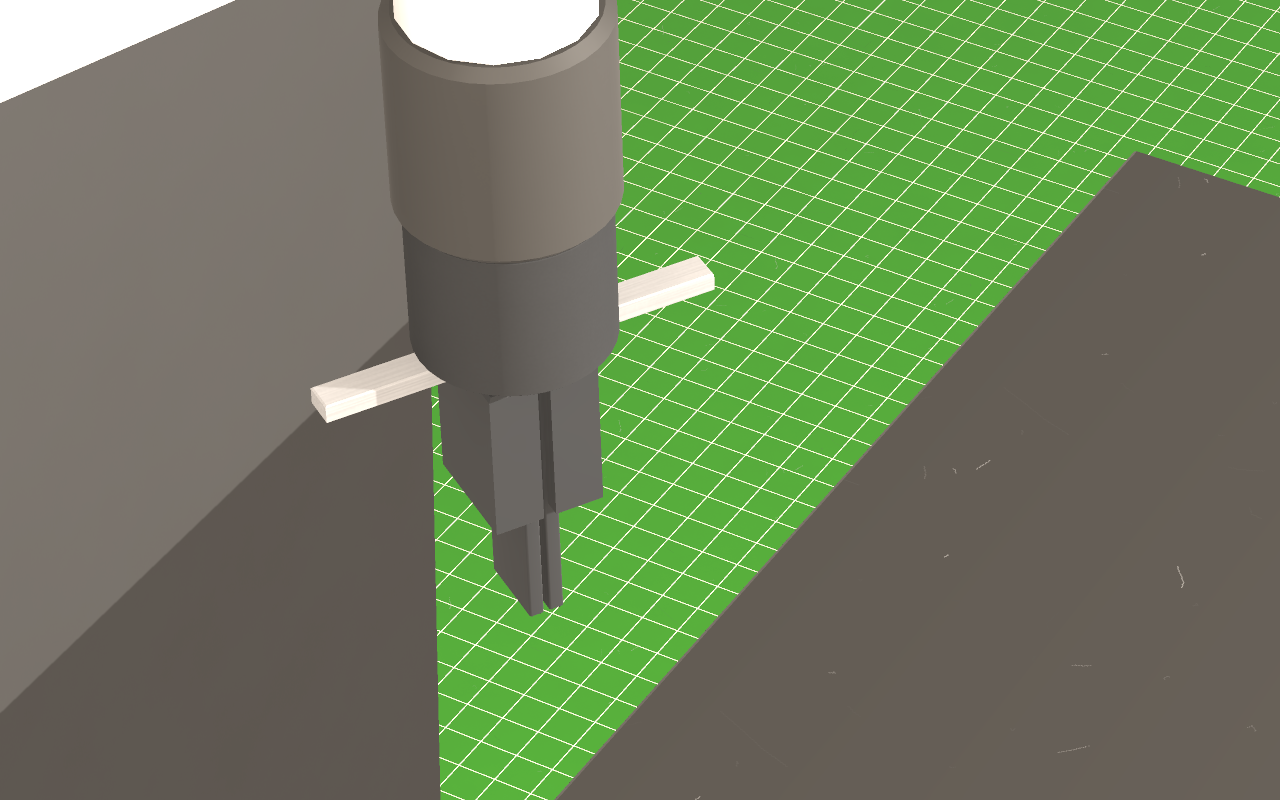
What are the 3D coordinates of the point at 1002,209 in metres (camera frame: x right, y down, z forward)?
(0.235, -0.123, 3.410)

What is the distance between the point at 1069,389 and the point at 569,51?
0.554 metres

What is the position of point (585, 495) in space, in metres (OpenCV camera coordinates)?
(-0.015, 0.026, 1.441)

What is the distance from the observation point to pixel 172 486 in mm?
2077

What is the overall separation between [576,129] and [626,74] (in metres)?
2.192

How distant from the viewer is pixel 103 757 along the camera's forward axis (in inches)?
82.59

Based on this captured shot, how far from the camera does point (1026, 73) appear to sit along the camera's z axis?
11.598 ft

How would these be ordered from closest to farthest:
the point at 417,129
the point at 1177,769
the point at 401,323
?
the point at 417,129 → the point at 1177,769 → the point at 401,323

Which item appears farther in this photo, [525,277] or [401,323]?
[401,323]

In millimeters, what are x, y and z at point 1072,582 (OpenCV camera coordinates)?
(145, 61, 1767)

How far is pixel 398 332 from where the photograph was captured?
2.209 m

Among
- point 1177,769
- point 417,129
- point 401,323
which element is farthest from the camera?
point 401,323

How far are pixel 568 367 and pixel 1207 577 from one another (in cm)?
43.5

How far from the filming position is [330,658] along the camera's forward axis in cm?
225.0

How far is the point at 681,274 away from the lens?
4.700 ft

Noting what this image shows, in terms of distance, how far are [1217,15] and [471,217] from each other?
2291 mm

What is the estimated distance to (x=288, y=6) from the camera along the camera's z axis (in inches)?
80.19

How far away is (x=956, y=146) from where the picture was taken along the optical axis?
3466 millimetres

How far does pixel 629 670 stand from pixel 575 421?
1.626 m

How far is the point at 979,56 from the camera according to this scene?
3.551 meters

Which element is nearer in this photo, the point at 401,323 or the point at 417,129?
the point at 417,129

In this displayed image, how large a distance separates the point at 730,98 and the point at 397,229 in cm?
134.7
